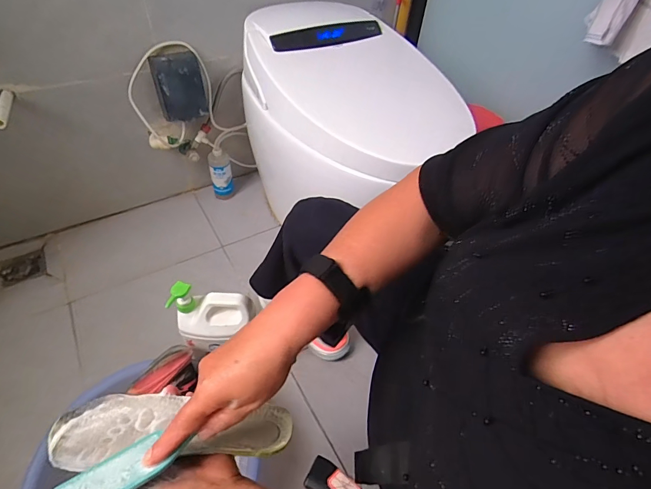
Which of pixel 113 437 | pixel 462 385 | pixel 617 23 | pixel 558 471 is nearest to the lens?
pixel 558 471

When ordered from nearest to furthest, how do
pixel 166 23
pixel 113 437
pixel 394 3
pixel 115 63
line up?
pixel 113 437 → pixel 115 63 → pixel 166 23 → pixel 394 3

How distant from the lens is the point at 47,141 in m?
0.93

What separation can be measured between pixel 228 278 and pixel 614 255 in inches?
36.35

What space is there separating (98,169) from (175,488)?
37.94 inches

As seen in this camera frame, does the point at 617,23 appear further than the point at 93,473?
Yes

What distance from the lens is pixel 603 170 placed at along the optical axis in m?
0.21

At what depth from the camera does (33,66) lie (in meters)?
0.82

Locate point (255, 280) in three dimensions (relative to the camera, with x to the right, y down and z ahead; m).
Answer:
(-0.139, 0.072, 0.748)

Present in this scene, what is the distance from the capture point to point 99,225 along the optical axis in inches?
44.13

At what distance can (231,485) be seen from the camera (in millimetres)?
338

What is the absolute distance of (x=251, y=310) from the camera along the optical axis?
2.369 feet

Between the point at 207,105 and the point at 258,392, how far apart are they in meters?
0.90

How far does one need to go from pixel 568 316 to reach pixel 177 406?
0.37 metres

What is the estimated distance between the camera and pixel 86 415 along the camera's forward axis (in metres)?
0.41

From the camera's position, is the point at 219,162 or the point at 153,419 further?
the point at 219,162

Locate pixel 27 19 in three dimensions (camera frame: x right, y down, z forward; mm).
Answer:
(-596, -449, 756)

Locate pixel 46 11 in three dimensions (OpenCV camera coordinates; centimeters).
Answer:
(-56.0, -46.7, 75.9)

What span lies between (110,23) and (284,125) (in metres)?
0.45

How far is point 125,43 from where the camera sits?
0.87 meters

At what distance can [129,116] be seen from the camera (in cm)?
98.7

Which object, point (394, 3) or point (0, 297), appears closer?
point (0, 297)
